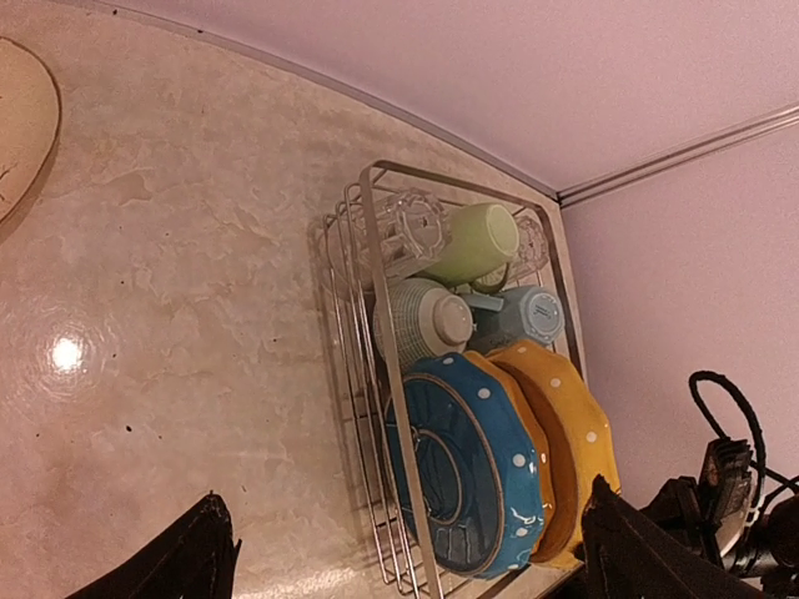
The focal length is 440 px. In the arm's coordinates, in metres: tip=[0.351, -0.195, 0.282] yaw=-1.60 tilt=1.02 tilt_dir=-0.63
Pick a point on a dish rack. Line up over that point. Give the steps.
Dish rack: at (372, 379)
Spot straight below the gripper: (161, 457)
Gap right in the picture ≈ 0.206 m
Gap up in the picture ≈ 0.083 m
Picture right, in the arm's axes = (cos(yaw), sin(yaw)) = (cos(-1.60), sin(-1.60)) = (-0.029, -1.000)
Picture up, in the arm's axes = (-sin(yaw), cos(yaw)) = (1.000, -0.029)
Move = gap right · picture right + gap up · picture up = 0.206 · (-0.029, -1.000) + 0.083 · (1.000, -0.029) = (0.077, -0.208) m
Goal = tip + move = (0.351, -0.195) + (0.077, -0.208) = (0.428, -0.403) m
Distance to move = √(0.077² + (-0.208)²) = 0.222 m
Already lined up (within 0.02 m)? 0.222 ≥ 0.02, so no
